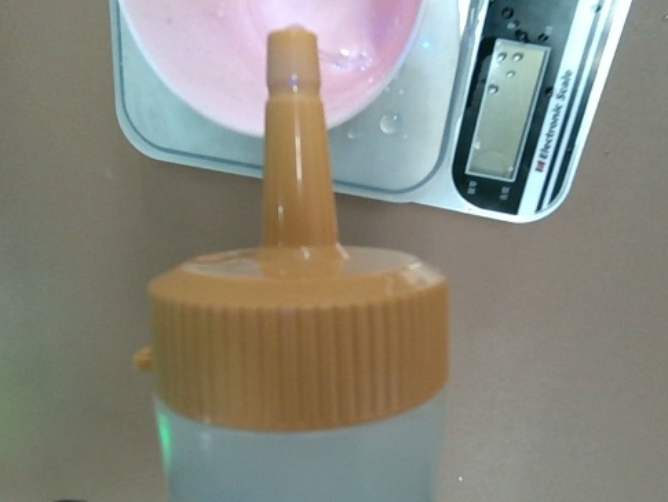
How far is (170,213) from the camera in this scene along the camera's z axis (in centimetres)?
29.9

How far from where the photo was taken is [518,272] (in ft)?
0.876

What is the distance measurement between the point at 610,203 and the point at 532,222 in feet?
0.120

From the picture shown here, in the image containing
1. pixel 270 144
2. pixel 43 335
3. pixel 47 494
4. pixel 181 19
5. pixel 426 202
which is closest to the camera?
pixel 270 144

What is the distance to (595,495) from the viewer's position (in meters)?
0.307

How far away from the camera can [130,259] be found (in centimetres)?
31.6

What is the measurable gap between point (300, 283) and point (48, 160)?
28.0 cm

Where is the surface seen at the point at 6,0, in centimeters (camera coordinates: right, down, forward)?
(-15.9, -12.1, 27.5)

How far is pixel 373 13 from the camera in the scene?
0.197 metres

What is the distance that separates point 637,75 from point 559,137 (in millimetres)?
44

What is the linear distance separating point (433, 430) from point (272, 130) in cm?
25.2

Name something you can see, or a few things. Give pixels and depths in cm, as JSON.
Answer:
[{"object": "sauce", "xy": [300, 406], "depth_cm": 7.0}]

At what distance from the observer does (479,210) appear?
241 mm

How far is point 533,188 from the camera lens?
9.13 inches

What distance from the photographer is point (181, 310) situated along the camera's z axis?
0.074 meters

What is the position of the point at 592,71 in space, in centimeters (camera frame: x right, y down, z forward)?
(10.4, -7.2, 21.1)

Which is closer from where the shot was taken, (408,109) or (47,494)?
(408,109)

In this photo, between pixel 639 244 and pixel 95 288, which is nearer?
pixel 639 244
